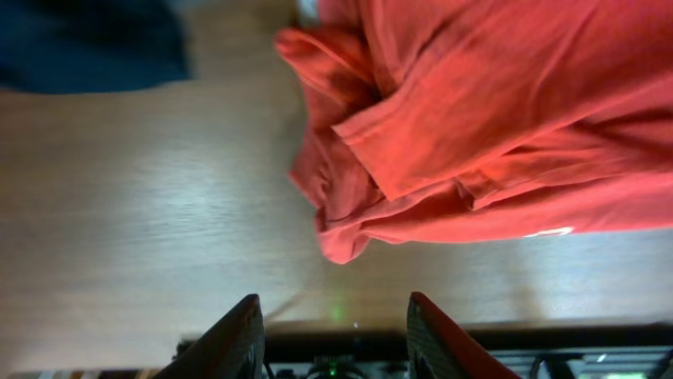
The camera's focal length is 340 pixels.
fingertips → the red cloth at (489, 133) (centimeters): 16.2
